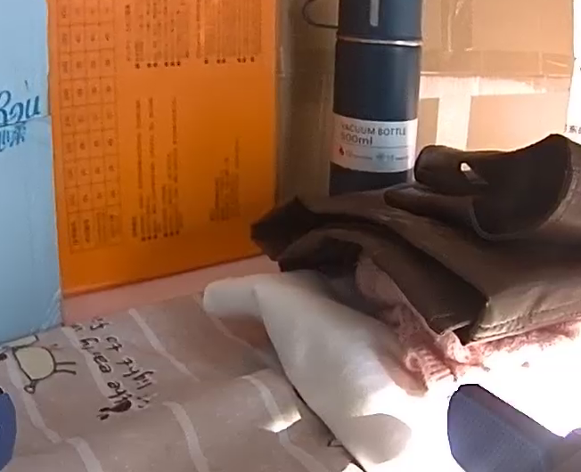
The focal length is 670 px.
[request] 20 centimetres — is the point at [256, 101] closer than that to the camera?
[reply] no
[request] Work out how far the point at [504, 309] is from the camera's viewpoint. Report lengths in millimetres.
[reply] ~254 millimetres
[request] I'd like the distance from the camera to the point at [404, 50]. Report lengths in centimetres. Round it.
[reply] ~46 centimetres
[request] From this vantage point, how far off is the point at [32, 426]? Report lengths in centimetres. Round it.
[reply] ~29 centimetres
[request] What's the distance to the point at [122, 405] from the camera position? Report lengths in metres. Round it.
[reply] ~0.32 metres
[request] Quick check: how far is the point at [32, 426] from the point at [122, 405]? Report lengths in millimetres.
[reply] ~48 millimetres
